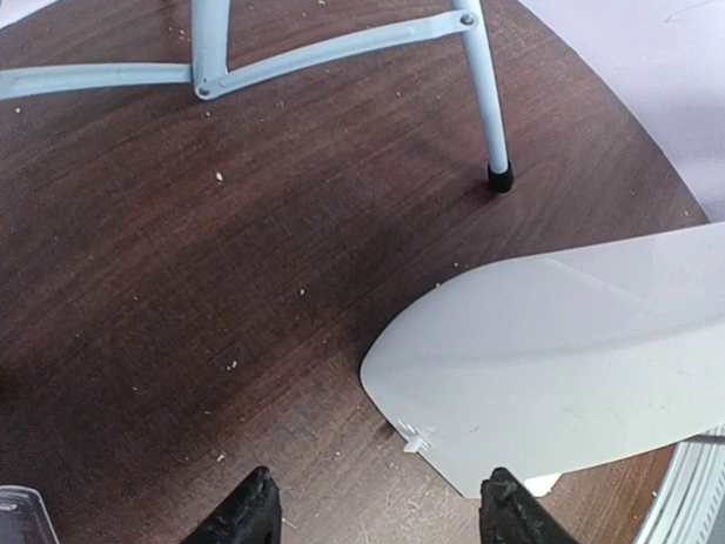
- Estimate the camera's range to the surface at (538, 17). Answer in cm. Roughly is fine. Write numbers in words.
- forty-six centimetres
- Is it the case that the surface at (67, 328) lies farther from the camera than the surface at (225, 138)?
- no
- The surface at (67, 328) and the surface at (485, 398): distance? Answer in cm. Roughly is fine. Write numbers in words.
- twenty-one centimetres
- quick q: the surface at (138, 240) under 9 centimetres from the cam?
- no
